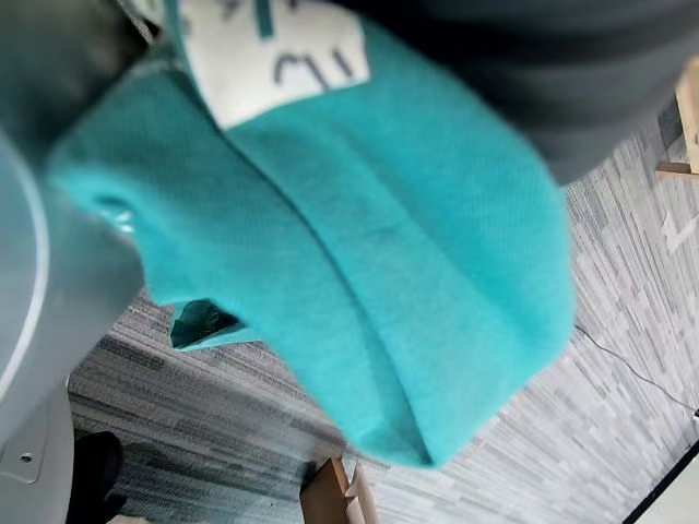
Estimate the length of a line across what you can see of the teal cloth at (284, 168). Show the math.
Physical size ≈ 11.2 cm
Endpoints: (154, 49), (521, 386)
Apparent size = √((521 − 154)² + (386 − 49)²) = 498 px
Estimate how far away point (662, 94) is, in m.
0.084
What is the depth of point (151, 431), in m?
0.861
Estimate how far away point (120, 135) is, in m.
0.062
